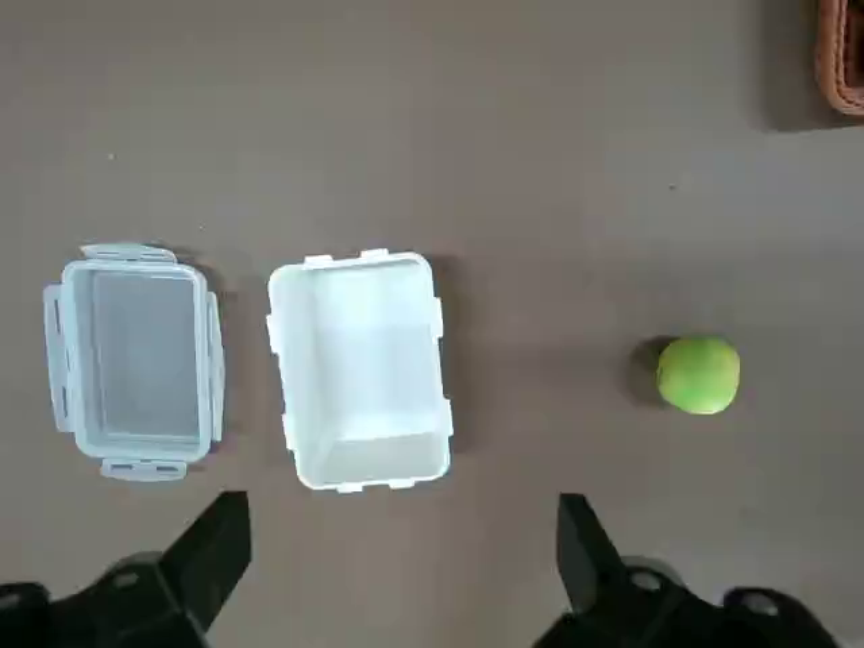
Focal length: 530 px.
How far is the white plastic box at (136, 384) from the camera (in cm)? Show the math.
Actual span ≈ 26.5 cm
Endpoints: (126, 244), (144, 481)
Span in the image = √((144 − 126)² + (481 − 244)²) = 238 px
Depth = focal length × actual span / span in the image = 530 × 26.5 / 238 = 59.0 cm
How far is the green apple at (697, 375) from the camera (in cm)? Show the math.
Actual span ≈ 7.8 cm
Endpoints: (697, 338), (697, 413)
Span in the image = 413 − 338 = 75 px
Depth = focal length × actual span / span in the image = 530 × 7.8 / 75 = 55.1 cm
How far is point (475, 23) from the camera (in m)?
0.533
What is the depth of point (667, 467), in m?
0.611
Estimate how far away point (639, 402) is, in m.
0.598
